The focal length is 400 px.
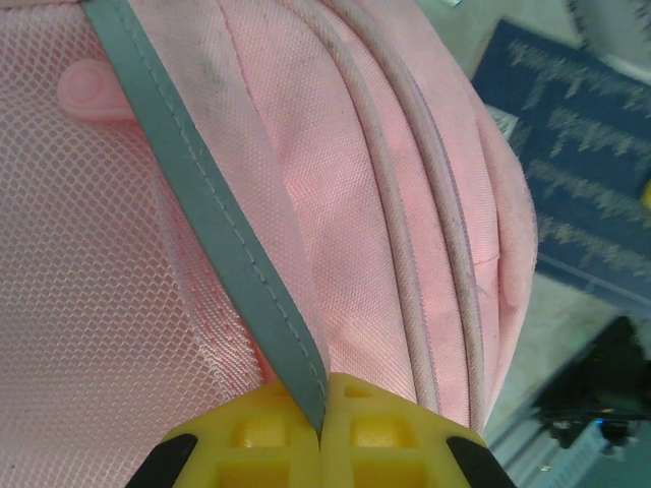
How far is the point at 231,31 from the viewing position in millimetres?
99

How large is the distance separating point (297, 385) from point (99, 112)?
6.9cm

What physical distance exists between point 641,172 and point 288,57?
0.778 ft

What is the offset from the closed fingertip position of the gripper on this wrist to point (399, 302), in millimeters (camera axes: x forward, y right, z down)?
(25, 23, -18)

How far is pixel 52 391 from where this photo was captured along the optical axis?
3.56 inches

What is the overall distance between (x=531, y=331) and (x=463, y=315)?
1.281 ft

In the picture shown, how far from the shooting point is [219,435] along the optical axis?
65mm

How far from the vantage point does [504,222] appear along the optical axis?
0.16 metres

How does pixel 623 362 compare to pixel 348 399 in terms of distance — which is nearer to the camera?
pixel 348 399

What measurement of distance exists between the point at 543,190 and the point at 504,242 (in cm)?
10.4

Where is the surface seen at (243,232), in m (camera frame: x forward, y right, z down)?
(0.075, -0.014, -0.003)

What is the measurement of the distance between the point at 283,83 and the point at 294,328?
6.7cm

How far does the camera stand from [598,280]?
0.24 meters

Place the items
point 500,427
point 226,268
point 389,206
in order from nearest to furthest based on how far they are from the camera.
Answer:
point 226,268, point 389,206, point 500,427

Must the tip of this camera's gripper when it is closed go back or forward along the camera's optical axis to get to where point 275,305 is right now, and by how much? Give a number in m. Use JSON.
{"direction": "back", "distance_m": 0.020}

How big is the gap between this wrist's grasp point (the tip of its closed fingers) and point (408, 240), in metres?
0.05

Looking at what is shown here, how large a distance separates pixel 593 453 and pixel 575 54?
486mm

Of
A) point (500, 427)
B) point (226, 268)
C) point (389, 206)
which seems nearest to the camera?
point (226, 268)

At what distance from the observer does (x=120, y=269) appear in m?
0.09

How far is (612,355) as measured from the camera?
0.48 m

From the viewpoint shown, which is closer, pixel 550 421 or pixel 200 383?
pixel 200 383

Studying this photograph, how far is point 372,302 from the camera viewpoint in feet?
0.37

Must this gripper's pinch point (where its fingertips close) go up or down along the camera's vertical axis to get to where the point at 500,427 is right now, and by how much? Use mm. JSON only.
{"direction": "down", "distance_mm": 162}

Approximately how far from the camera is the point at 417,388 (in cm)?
11.8

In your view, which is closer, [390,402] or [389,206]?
[390,402]

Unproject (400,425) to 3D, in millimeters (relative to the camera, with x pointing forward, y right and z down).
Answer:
(71, 15, 32)

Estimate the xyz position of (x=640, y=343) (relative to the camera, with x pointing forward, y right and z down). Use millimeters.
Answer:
(521, 423, 126)
